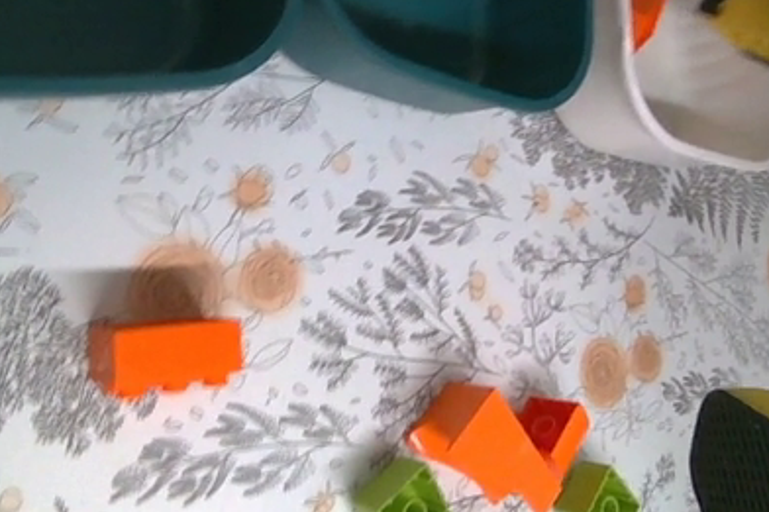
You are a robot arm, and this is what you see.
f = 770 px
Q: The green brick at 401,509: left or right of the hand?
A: right
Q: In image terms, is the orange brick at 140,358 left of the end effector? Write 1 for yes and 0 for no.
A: 1
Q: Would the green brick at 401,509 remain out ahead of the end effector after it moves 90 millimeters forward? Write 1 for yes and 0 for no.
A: 1
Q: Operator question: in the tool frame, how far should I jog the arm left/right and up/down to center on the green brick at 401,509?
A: right: 32 millimeters / down: 202 millimeters
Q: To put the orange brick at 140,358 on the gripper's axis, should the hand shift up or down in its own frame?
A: down
